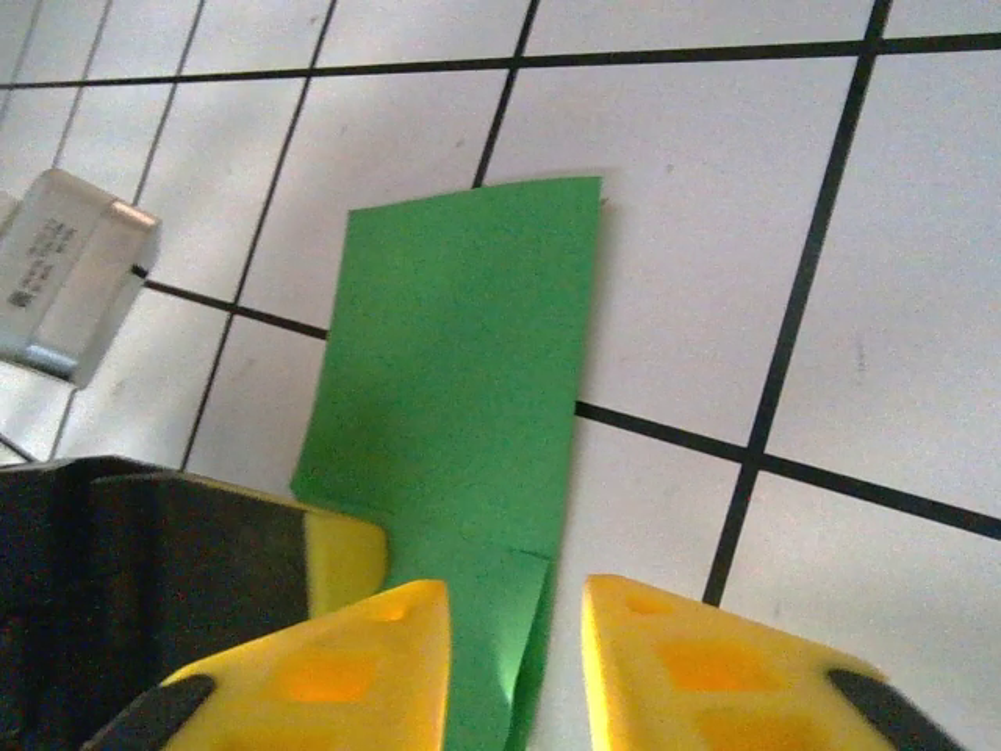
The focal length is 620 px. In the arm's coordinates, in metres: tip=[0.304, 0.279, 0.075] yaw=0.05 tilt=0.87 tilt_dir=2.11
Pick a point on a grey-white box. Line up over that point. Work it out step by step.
Grey-white box: at (71, 273)
Spot straight below the gripper: (645, 587)
Error right in the image ≈ -0.092 m
Error up in the image ≈ 0.068 m
Image right, in the arm's axes = (cos(yaw), sin(yaw)) = (cos(0.05), sin(0.05)) = (0.999, 0.050)
Image up, in the arm's axes = (-sin(yaw), cos(yaw)) = (-0.050, 0.999)
Move = error right · image right + error up · image up = -0.092 · (0.999, 0.050) + 0.068 · (-0.050, 0.999) = (-0.095, 0.063) m
Target = tip + move = (0.304, 0.279) + (-0.095, 0.063) = (0.209, 0.342) m
Length of the move = √((-0.095)² + 0.063²) = 0.114 m
Lined up before moving (within 0.02 m)? 0.114 ≥ 0.02, so no
